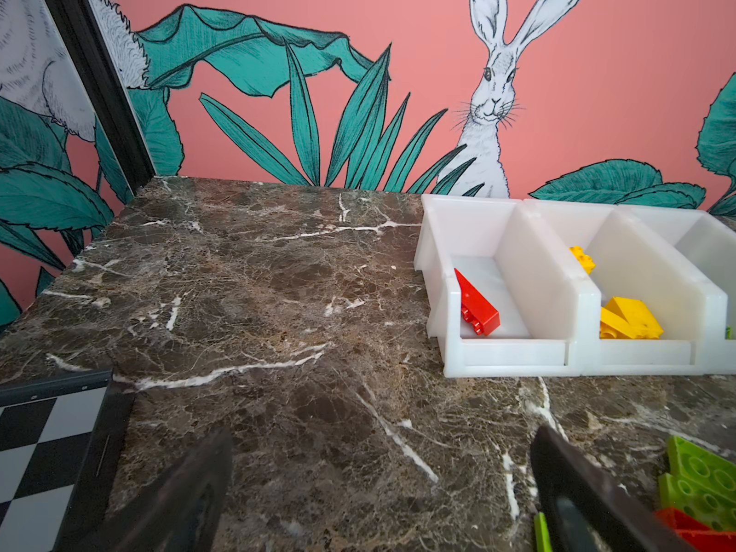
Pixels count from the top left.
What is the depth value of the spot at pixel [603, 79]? Approx. 433 millimeters
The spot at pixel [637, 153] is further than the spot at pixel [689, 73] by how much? Approx. 77 millimeters
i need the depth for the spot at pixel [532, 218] Approx. 328 millimeters
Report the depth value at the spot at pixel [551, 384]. Approx. 283 millimeters
